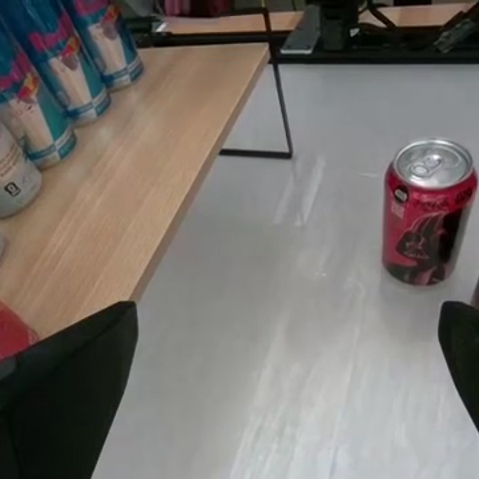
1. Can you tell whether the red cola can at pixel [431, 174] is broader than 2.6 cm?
Yes
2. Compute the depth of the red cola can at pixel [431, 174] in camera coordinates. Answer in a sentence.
Measured from the camera, the red cola can at pixel [431, 174] is 0.301 m away.
